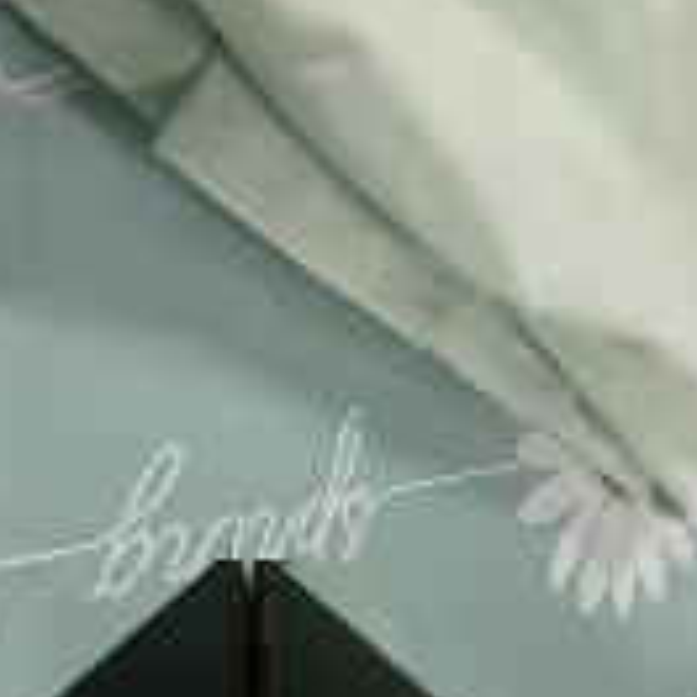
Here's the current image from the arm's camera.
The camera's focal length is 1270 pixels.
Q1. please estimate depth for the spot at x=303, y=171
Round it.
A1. 35cm

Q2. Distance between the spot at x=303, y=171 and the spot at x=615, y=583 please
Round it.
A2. 19cm

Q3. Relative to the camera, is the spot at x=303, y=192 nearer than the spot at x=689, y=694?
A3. yes

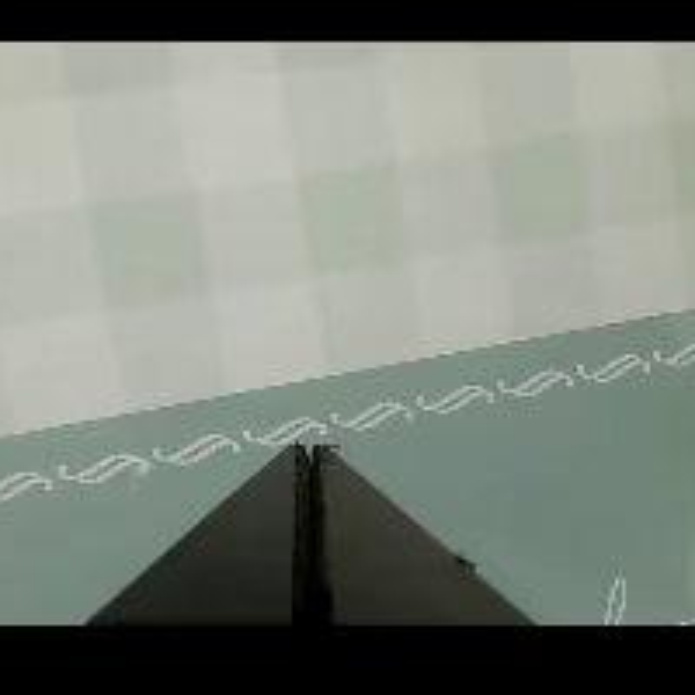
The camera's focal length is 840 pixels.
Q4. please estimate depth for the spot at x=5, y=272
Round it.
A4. 29cm

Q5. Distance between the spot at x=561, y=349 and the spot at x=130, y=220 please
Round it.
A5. 18cm

